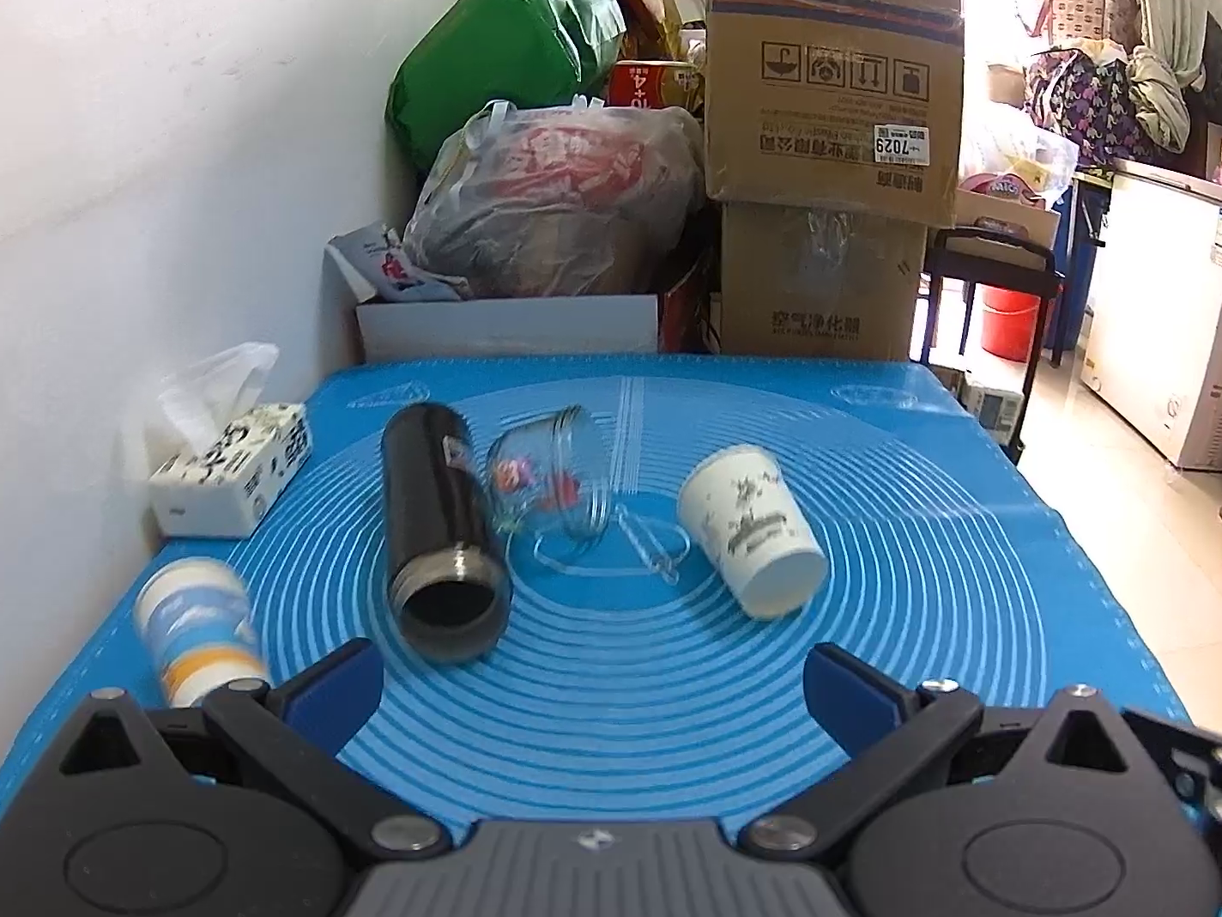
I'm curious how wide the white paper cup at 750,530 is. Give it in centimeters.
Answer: I'd say 5.6 cm.
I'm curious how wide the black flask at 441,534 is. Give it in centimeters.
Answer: I'd say 5.7 cm.
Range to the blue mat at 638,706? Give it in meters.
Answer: That's 0.291 m.
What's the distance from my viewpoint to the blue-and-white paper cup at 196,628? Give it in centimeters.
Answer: Close to 25.6 cm.
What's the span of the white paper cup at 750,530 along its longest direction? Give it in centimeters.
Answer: It measures roughly 9.7 cm.
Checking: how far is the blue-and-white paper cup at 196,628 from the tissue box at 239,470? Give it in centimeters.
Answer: Roughly 17.6 cm.
